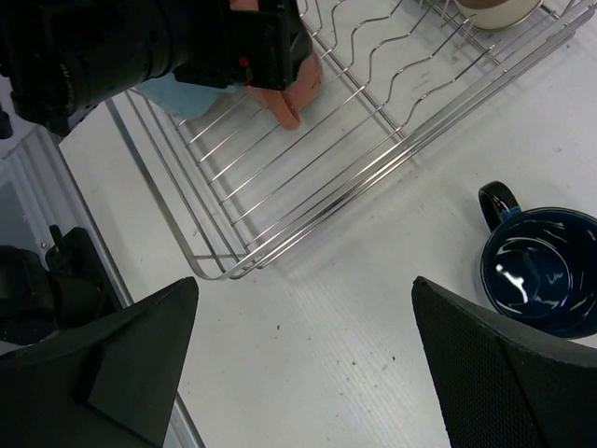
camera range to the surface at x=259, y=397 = 382 mm
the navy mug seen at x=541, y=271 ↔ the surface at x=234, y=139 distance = 347 mm
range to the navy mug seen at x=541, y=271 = 314 mm
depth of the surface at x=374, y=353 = 353 mm
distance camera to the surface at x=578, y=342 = 302 mm
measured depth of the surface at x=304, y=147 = 410 mm
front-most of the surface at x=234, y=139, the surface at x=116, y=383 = The surface at x=116, y=383
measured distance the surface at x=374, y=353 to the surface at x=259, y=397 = 131 mm
